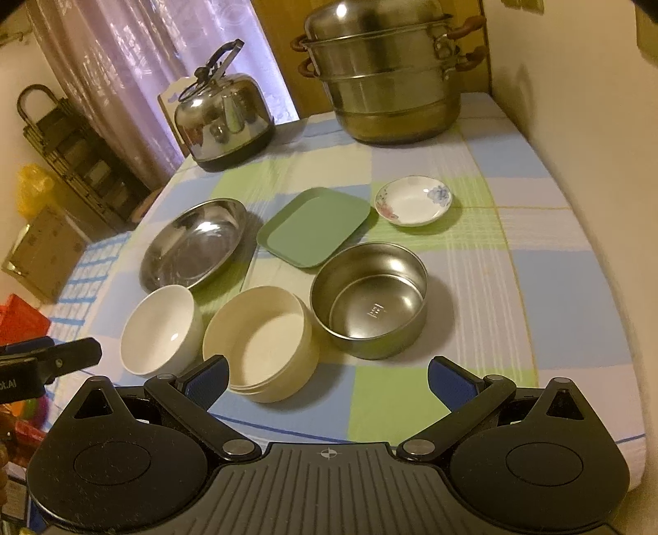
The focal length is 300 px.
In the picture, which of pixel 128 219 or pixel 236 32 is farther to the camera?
pixel 128 219

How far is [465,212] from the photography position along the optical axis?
369 mm

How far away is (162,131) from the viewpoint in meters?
1.629

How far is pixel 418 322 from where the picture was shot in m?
0.269

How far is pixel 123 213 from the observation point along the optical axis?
78.54 inches

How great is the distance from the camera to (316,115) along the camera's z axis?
0.708m

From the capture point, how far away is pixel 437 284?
0.318 meters

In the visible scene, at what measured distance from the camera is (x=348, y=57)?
39.6 cm

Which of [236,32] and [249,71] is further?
[249,71]

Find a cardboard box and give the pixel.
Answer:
(41, 255)

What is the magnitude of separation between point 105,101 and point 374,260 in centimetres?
231.9

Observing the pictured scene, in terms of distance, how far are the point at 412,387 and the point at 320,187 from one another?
13.13 inches

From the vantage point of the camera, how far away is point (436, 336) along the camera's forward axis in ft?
0.931

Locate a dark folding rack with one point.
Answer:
(69, 152)

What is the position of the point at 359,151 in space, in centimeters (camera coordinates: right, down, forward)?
(5.8, -24.9, 53.4)

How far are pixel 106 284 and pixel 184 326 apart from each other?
35.3 centimetres

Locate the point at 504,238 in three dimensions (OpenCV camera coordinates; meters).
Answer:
(0.212, -0.057, 0.325)

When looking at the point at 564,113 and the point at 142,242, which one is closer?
the point at 564,113

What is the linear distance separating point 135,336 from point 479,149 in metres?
0.602
